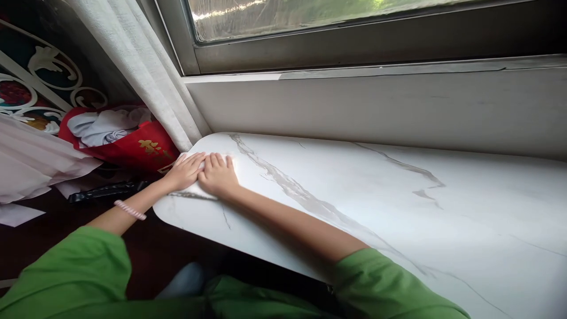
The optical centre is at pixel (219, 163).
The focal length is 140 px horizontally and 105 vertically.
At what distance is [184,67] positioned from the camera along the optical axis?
0.463 meters

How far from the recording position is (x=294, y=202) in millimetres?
286

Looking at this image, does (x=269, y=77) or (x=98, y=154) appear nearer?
(x=269, y=77)

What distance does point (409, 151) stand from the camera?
34.5cm

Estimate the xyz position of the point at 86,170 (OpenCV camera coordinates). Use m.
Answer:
(-0.378, 0.027, 0.404)

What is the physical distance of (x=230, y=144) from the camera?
442 millimetres

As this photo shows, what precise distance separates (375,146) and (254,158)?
310 mm

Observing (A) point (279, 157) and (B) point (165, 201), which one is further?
(A) point (279, 157)

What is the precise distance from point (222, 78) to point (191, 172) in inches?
13.17

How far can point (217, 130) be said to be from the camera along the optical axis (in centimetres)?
51.6

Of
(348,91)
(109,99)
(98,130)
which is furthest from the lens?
(109,99)

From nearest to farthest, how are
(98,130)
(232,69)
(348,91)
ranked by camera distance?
(348,91)
(98,130)
(232,69)

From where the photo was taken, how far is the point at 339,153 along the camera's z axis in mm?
365

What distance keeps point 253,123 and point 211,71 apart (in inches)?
9.82

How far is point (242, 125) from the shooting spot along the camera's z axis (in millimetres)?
442

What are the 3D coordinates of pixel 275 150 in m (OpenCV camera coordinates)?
(0.157, -0.046, 0.396)

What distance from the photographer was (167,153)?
460 millimetres

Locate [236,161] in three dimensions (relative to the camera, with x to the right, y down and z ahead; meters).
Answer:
(0.049, -0.007, 0.387)

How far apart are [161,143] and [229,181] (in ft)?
0.878

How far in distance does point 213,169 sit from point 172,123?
0.698ft

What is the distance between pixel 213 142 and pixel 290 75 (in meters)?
0.287

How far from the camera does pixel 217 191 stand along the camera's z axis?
290 mm

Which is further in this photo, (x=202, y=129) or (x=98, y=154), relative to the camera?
(x=202, y=129)
